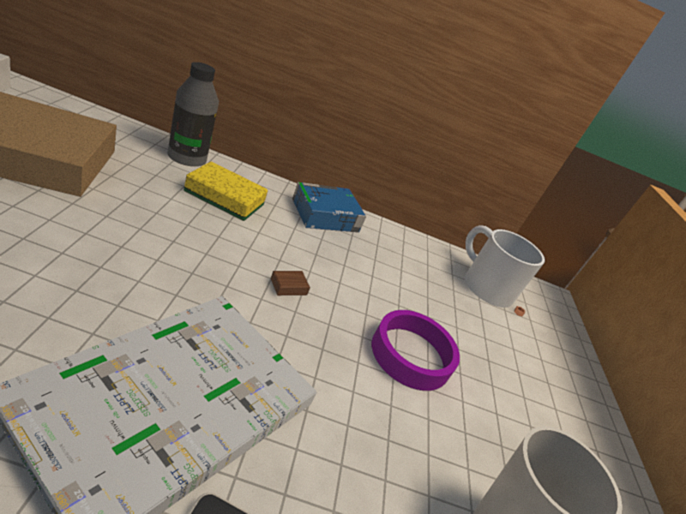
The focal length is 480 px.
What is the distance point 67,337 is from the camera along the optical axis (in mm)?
390

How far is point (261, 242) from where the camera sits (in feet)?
1.913

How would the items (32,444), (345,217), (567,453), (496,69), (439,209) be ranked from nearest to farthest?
(32,444) → (567,453) → (345,217) → (496,69) → (439,209)

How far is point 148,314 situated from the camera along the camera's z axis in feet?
1.434

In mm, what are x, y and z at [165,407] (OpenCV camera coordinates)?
(-131, 111, 351)

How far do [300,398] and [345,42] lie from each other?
768 mm

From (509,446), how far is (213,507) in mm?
286

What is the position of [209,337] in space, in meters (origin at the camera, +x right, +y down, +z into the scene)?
(-0.116, 0.071, 0.416)

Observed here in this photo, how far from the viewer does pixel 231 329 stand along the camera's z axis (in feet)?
1.419

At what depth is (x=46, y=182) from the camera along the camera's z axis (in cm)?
52.0

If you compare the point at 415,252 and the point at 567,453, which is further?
the point at 415,252

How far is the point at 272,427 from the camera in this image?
378mm

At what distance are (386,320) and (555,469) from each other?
206 mm

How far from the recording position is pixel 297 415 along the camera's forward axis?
407 millimetres

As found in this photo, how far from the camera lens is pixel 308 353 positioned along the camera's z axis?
467 millimetres

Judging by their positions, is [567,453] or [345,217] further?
[345,217]

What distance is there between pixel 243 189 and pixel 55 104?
0.311m

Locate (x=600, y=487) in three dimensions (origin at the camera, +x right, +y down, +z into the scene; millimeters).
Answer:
(187, 167, 346)

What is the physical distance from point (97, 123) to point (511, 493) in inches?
23.40

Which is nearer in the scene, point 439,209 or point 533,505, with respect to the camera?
point 533,505

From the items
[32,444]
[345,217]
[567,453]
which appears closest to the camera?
[32,444]

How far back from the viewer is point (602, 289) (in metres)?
0.686

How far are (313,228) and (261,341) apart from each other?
246mm
